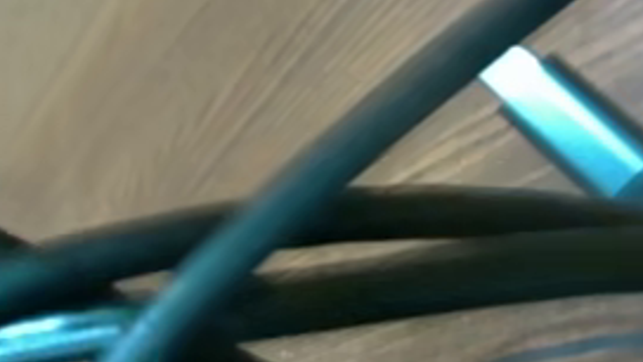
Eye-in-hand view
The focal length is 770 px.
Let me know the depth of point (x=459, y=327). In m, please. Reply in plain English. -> Point (x=459, y=327) is at a depth of 0.360 m.
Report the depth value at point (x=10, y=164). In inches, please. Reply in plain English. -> Point (x=10, y=164) lies at roughly 39.5 in from the camera.
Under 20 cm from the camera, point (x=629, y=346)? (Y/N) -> N
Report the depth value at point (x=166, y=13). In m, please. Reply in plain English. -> Relative to the camera, point (x=166, y=13) sits at a depth of 0.678 m.
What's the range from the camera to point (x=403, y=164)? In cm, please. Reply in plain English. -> From the viewpoint of this photo, point (x=403, y=164) is 40.9 cm away.
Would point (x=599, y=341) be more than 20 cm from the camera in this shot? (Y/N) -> Y
